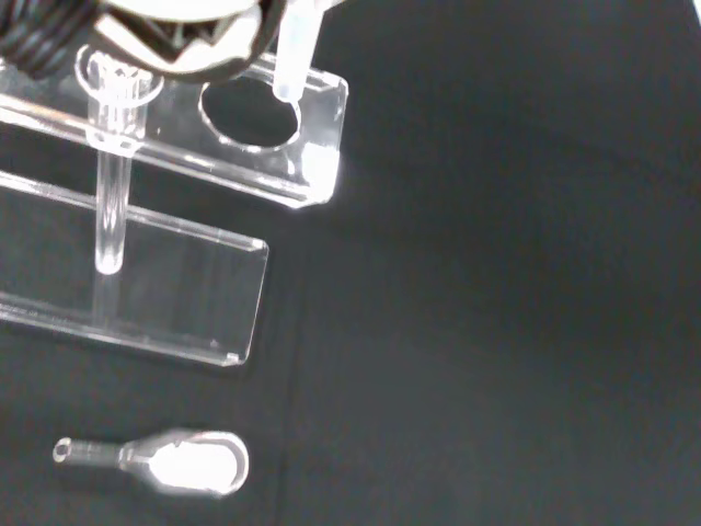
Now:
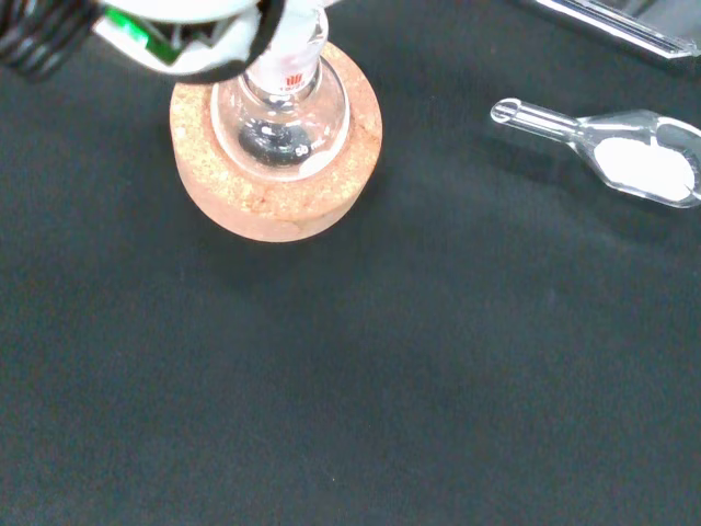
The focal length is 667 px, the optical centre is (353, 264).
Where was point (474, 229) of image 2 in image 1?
out of view
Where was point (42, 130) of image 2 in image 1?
out of view
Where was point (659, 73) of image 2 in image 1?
[213, 380]
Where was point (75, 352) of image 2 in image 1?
out of view
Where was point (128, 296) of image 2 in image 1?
out of view
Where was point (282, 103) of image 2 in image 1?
out of view
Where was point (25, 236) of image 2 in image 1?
out of view
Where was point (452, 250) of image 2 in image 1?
out of view
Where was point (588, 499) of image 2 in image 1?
out of view
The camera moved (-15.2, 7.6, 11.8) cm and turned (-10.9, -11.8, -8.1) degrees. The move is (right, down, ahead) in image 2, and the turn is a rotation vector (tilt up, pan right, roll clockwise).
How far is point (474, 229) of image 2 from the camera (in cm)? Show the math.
In image 1: out of view, so can't triangulate
Estimated depth ≈ 28.7 cm
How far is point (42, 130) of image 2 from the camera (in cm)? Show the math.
In image 1: out of view, so can't triangulate
Estimated depth ≈ 25.8 cm
